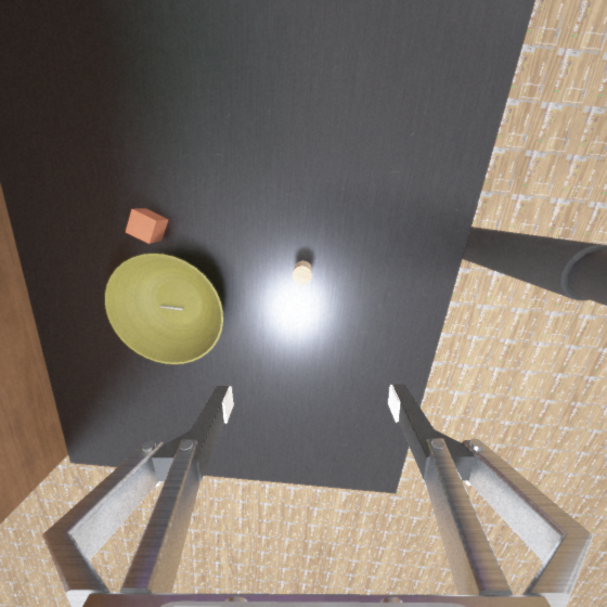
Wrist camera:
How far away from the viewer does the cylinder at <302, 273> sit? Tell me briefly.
42.4 centimeters or so.
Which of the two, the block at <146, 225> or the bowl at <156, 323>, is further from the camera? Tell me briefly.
The farther one is the bowl.
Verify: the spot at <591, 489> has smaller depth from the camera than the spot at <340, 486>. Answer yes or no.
No.
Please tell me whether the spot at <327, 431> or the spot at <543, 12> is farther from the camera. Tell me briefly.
Probably the spot at <543, 12>.
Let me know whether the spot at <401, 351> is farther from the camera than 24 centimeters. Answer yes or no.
Yes.
